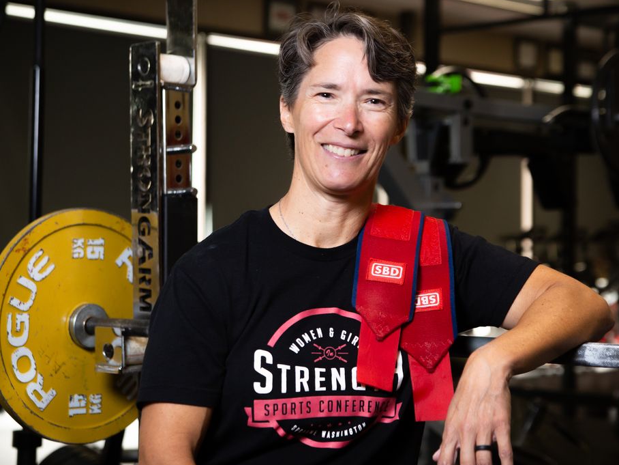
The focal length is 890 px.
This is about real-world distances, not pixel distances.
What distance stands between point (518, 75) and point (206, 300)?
830 cm

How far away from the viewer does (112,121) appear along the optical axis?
6348 millimetres

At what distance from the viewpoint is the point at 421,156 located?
3727 millimetres

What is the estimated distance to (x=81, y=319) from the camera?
5.41 feet

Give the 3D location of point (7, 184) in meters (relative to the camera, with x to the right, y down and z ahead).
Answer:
(-1.97, -0.32, 5.86)

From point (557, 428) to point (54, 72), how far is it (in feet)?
13.6

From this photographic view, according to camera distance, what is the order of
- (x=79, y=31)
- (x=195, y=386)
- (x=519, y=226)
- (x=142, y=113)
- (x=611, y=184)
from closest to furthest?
(x=195, y=386), (x=142, y=113), (x=611, y=184), (x=79, y=31), (x=519, y=226)

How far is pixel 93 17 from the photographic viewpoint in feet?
20.4

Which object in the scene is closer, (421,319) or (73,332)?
(421,319)

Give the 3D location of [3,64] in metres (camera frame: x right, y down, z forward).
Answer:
(-1.99, -1.09, 5.83)

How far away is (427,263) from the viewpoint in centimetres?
134

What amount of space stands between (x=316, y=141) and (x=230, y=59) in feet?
19.0

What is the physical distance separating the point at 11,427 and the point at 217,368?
3.68m

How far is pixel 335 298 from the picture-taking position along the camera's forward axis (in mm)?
1265

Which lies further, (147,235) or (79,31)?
(79,31)

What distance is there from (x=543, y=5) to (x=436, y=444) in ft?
11.4

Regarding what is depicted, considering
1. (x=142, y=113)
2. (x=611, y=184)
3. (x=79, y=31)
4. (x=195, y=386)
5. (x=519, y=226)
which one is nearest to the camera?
(x=195, y=386)

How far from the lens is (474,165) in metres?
8.93

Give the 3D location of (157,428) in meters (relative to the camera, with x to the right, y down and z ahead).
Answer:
(-0.20, 0.25, 1.16)

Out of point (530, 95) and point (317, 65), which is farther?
point (530, 95)

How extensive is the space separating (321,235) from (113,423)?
667 mm

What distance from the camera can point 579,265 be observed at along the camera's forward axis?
7.78 meters

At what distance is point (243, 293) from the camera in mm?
1236
